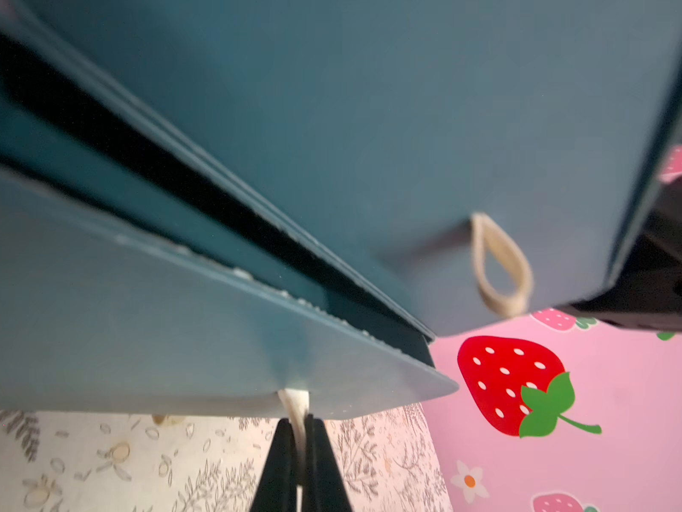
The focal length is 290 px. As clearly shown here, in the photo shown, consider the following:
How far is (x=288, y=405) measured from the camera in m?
0.092

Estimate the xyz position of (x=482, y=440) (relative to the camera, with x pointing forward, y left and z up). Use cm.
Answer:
(57.4, -26.4, -33.1)

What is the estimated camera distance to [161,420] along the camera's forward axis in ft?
0.497

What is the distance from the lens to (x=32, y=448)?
0.104 m

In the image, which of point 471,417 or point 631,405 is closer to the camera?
point 631,405

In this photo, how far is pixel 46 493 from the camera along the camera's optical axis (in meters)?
0.102

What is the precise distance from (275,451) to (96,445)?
0.118m

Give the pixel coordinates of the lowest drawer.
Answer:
(128, 310)

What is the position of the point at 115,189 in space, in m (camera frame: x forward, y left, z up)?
(0.040, 0.034, 0.010)

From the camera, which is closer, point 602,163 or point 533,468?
point 602,163

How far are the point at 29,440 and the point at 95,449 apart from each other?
2.7 cm

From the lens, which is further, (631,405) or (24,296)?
(631,405)

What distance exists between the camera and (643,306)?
149 mm

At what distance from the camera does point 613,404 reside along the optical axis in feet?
1.687

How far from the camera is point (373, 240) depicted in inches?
2.52

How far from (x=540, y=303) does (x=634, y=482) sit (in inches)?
22.89

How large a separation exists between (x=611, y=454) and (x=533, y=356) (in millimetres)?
155

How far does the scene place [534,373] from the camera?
574mm
